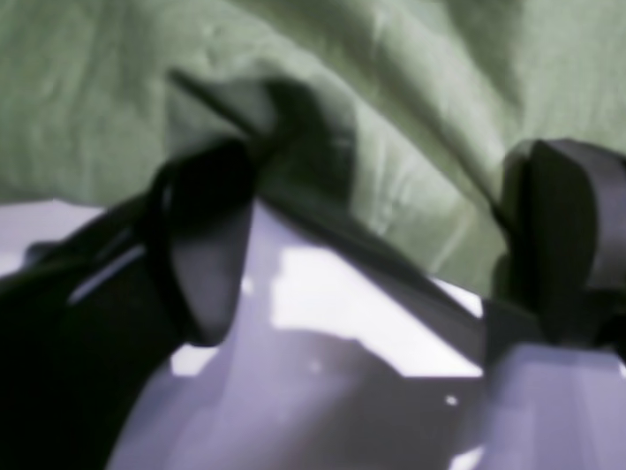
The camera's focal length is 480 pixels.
Prompt: the depth at the spot at pixel x=623, y=137? Roughly is fine. Write numbers in words.
Response: nine centimetres

Prompt: Depth of the spot at pixel x=624, y=277 from the viewer? Roughly is fine. Write numbers in words.
Response: seven centimetres

Prompt: How far does the spot at pixel x=592, y=117 lie from the point of view of this shot? Roughly is fine. Write numbers in words.
Response: ten centimetres

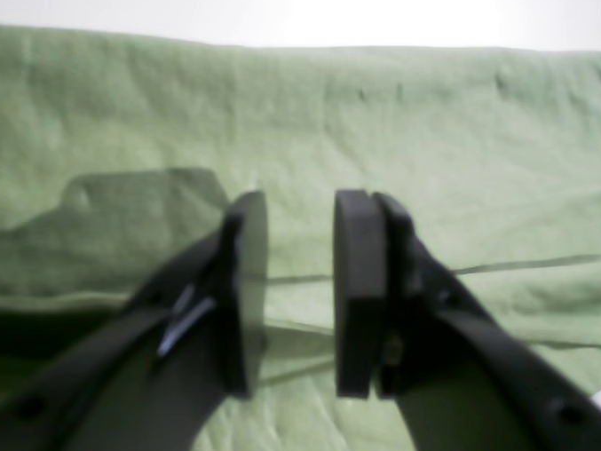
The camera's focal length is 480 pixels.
Prompt: the depth at the spot at pixel x=275, y=275? Roughly is fine. Write numbers in words.
Response: eighteen centimetres

Prompt: Depth of the spot at pixel x=561, y=231 from the viewer? Roughly is fine. Write numbers in words.
Response: twenty-six centimetres

Prompt: How far does the spot at pixel x=82, y=372 lie from the point of view of this shot? Roughly is fine. Write numbers in words.
Response: seven centimetres

